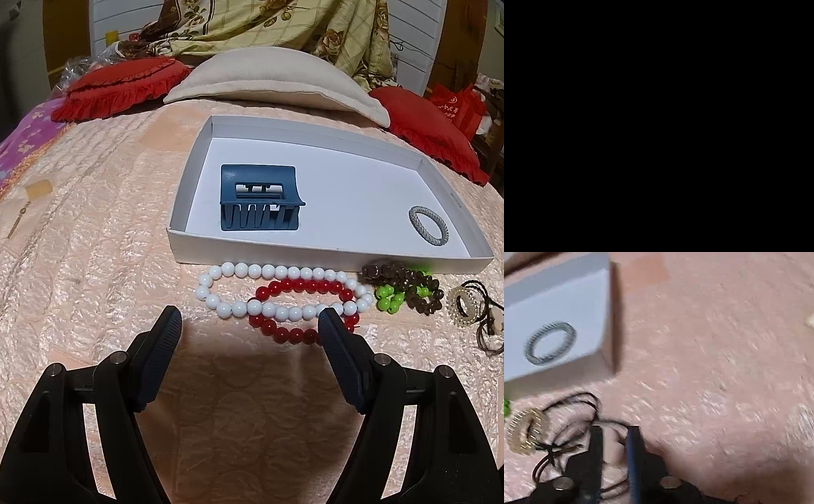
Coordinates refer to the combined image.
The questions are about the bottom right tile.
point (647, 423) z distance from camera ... 17.0 cm
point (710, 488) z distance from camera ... 13.4 cm
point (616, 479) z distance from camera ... 14.9 cm
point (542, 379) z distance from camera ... 19.0 cm
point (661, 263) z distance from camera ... 30.3 cm
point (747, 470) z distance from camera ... 13.5 cm
